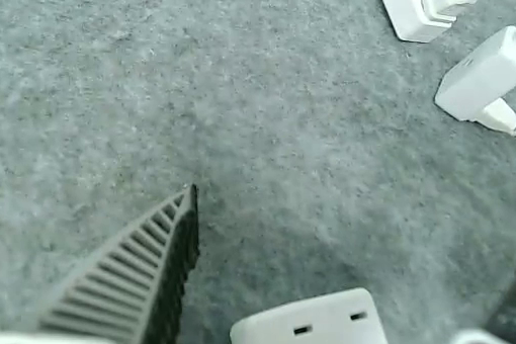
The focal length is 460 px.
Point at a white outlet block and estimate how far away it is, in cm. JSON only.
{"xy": [314, 334], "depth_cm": 14.7}
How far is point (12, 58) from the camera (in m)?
0.183
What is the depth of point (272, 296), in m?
0.169
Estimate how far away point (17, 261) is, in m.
0.146
